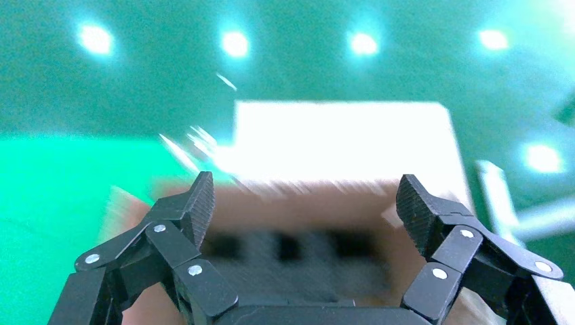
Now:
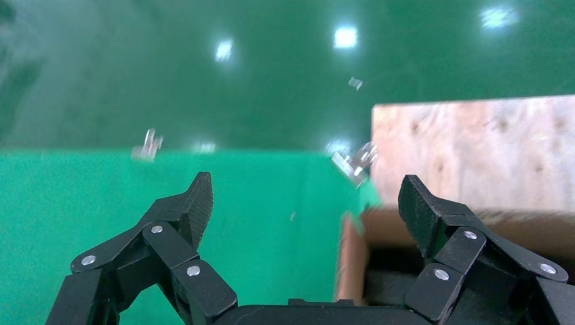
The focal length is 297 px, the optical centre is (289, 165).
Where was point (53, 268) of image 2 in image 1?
out of view
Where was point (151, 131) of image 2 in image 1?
out of view
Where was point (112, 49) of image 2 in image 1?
out of view
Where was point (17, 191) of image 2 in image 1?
out of view
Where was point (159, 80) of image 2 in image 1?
out of view
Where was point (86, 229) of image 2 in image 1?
out of view
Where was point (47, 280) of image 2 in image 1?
out of view
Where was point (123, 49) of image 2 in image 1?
out of view
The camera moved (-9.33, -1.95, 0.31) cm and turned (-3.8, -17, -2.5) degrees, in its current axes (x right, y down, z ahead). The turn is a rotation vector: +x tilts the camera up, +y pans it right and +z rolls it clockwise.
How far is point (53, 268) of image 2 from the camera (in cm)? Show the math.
In image 1: out of view, so can't triangulate
Depth by eye ≈ 61.2 cm
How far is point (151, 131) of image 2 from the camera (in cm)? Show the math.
In image 1: out of view, so can't triangulate
Depth by eye ≈ 68.9 cm
